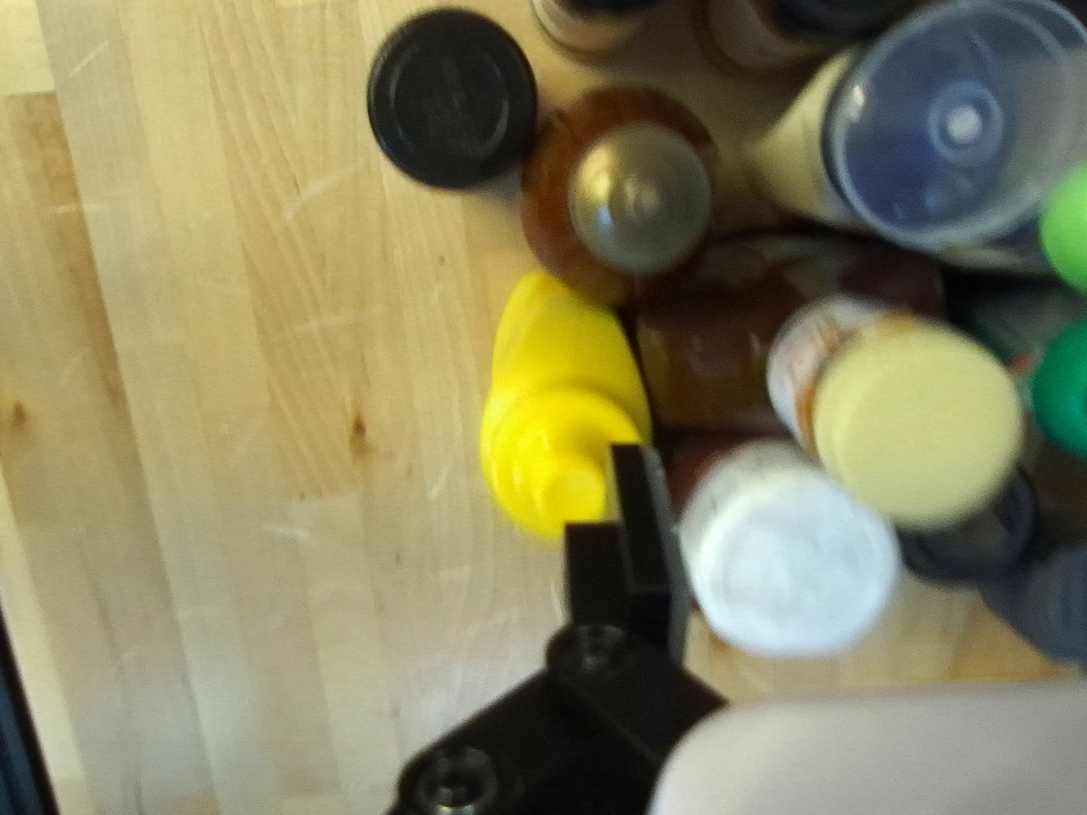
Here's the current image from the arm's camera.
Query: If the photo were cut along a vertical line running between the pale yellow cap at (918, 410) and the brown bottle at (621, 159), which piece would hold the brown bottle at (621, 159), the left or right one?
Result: Left
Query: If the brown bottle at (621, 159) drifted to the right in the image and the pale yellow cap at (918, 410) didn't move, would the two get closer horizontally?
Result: Yes
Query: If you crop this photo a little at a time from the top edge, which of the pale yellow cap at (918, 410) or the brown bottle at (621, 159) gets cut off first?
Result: The brown bottle
